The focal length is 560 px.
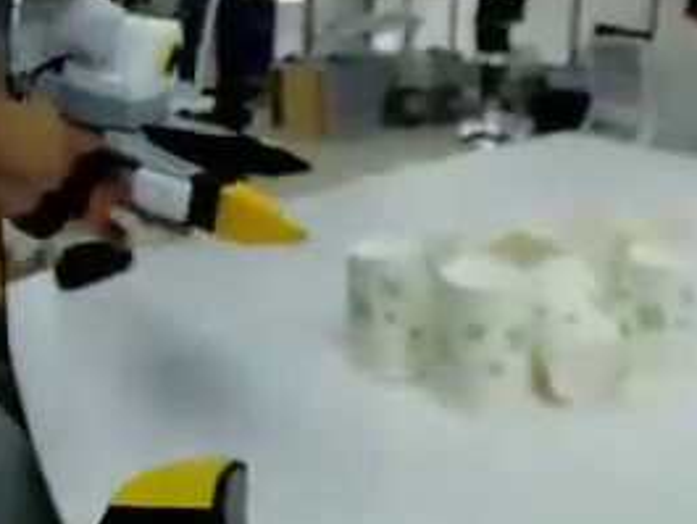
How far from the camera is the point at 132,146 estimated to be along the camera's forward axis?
0.983ft

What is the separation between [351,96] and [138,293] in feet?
16.649

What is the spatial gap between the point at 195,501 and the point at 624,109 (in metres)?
2.523

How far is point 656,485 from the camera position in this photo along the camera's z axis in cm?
24.6

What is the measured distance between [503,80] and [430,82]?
80.6 cm

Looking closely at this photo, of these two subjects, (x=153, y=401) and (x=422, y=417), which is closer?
(x=422, y=417)

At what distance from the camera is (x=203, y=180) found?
0.289 m

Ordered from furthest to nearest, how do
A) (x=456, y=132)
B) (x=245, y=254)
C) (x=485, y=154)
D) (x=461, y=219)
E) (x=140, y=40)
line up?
(x=456, y=132), (x=485, y=154), (x=461, y=219), (x=245, y=254), (x=140, y=40)

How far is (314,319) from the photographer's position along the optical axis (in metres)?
0.469

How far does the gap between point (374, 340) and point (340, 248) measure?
0.248 m

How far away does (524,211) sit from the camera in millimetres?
699

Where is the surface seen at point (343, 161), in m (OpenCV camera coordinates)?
(-0.057, -0.764, 4.324)

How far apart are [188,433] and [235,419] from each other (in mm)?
34

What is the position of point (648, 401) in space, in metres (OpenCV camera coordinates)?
(0.186, 0.094, 0.312)

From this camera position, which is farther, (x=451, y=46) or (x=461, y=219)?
(x=451, y=46)

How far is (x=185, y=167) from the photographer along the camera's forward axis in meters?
0.299

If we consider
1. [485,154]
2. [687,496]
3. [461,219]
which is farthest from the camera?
[485,154]

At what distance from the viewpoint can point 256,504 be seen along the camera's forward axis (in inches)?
11.00

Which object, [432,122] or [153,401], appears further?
[432,122]

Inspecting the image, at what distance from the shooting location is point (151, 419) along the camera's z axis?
0.354 m

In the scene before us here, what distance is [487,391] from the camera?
328 mm

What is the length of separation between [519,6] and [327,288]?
4.586 m

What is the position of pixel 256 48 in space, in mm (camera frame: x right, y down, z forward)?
(-1162, -2287, 5910)
